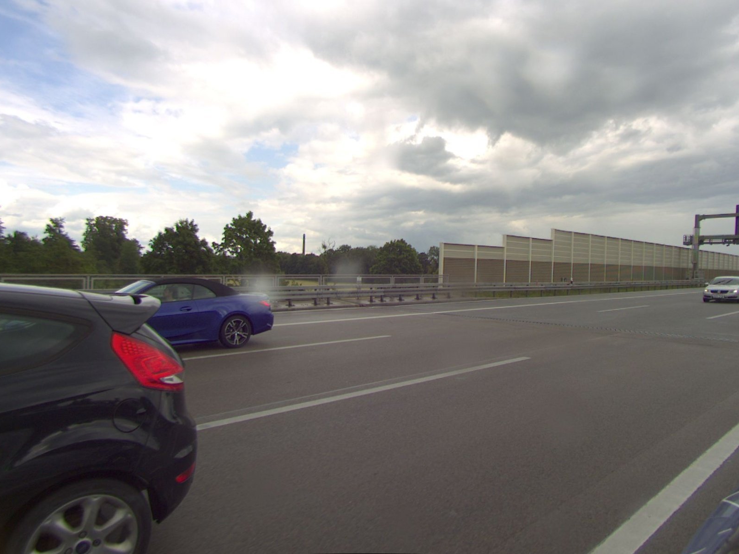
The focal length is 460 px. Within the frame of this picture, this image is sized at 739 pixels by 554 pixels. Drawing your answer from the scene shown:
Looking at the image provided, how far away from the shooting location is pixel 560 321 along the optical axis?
46.5 feet

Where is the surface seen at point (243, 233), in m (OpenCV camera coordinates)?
(-14.81, -4.93, 53.51)

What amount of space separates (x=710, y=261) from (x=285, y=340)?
91.4m

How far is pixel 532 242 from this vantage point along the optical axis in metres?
40.5

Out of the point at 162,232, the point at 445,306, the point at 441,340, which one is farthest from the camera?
the point at 162,232

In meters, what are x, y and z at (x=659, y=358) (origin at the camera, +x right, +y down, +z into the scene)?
(5.04, 1.36, 8.01)

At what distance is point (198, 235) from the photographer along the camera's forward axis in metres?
45.0

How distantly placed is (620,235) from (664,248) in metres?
15.4

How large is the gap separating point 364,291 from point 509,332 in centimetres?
1145

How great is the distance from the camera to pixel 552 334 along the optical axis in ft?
36.2

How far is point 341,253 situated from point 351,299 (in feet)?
139

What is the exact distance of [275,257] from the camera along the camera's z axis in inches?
2087

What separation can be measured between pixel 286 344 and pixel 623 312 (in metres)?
13.8

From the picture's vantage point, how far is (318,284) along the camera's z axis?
68.0 ft

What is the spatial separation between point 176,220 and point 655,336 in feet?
143

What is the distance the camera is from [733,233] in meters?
64.8

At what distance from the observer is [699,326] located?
42.8 feet

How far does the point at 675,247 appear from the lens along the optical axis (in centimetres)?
6665

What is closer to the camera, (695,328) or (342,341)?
(342,341)

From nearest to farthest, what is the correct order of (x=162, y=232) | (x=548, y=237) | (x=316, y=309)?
(x=316, y=309)
(x=548, y=237)
(x=162, y=232)

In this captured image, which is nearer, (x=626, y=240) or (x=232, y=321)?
(x=232, y=321)

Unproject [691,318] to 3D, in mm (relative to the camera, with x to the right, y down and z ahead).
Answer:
(10588, 1303, 15137)

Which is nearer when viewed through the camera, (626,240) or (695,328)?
(695,328)
